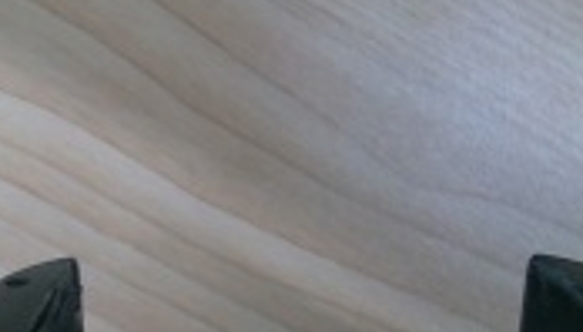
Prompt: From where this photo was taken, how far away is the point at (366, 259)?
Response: ~5.3 inches.

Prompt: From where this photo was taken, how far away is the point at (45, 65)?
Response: ~5.5 inches.

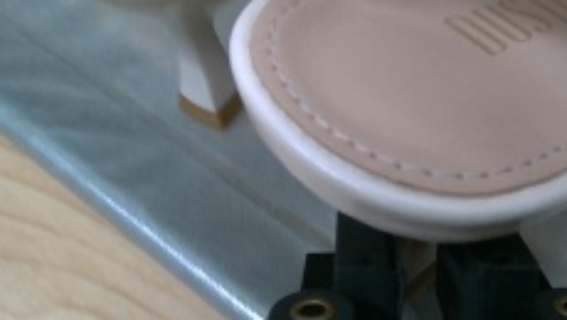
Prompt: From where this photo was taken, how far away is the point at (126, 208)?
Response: ~5.7 inches.

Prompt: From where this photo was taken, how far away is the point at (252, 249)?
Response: ~5.4 inches.

